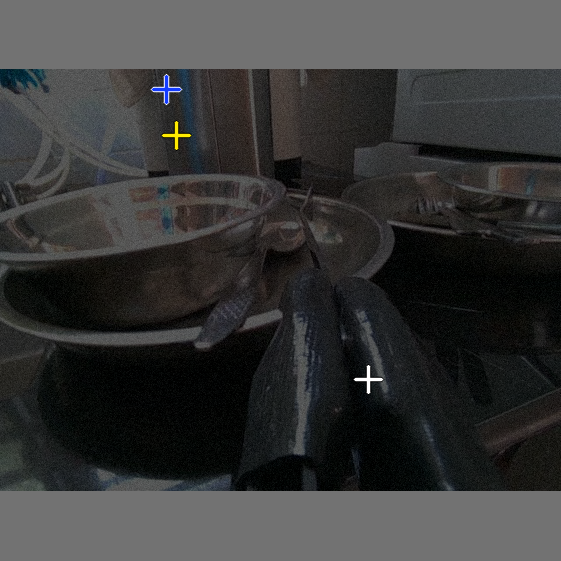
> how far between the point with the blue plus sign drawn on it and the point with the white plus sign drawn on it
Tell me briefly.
Roughly 34.7 cm.
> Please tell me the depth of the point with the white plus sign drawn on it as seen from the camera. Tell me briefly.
6.0 cm or so.
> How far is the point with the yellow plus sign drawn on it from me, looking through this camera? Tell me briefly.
Close to 34.2 cm.
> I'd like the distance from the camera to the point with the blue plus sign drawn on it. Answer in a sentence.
It's about 32.4 cm away.
